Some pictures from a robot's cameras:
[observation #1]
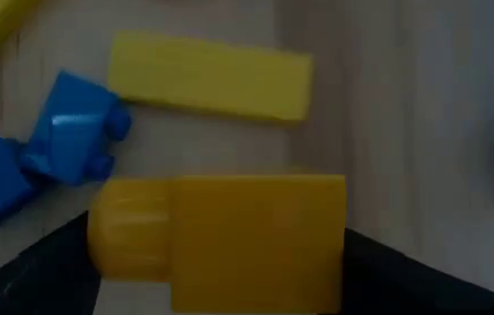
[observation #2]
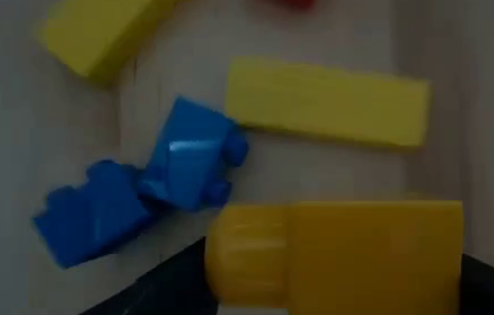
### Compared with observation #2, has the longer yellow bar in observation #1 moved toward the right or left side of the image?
left

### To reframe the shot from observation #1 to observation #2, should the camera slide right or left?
left

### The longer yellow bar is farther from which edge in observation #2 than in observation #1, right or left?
left

